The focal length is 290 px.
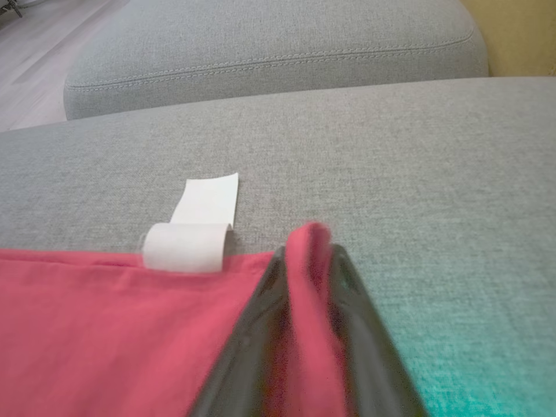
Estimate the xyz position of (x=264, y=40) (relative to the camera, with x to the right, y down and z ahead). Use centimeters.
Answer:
(-1.4, -18.9, 33.9)

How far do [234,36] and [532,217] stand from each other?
0.352 m

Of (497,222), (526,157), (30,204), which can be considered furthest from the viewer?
(30,204)

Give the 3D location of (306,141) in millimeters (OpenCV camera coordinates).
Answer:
(15, -36, 157)

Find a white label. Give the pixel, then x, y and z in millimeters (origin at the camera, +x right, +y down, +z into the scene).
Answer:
(196, 232), at (-30, 9, 108)

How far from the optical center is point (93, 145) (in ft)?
0.616

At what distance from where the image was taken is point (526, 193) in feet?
0.361

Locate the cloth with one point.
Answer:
[307, 271]

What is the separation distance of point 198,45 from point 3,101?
1.417m

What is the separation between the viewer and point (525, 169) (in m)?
0.119

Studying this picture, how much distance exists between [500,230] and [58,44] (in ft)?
7.016

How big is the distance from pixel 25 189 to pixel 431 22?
0.402m

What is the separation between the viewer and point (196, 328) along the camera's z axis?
0.088 m

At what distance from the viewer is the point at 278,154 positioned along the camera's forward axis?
15.1cm

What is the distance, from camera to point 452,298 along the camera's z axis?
8.6cm

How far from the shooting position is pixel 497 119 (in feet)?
0.494

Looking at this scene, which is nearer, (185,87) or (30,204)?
(30,204)

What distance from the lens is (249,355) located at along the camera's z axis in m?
0.062

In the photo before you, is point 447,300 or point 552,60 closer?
point 447,300
